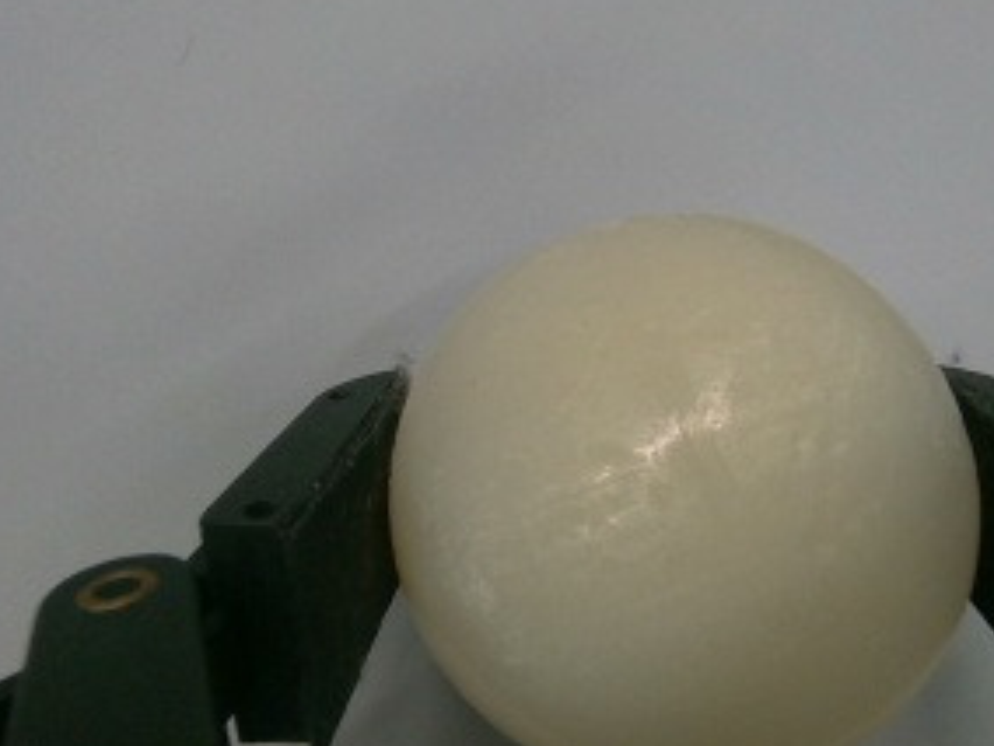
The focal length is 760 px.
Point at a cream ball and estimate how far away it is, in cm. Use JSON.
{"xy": [687, 481], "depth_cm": 7.0}
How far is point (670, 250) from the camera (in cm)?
8.2
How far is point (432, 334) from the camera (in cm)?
12.5
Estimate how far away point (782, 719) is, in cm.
6.8
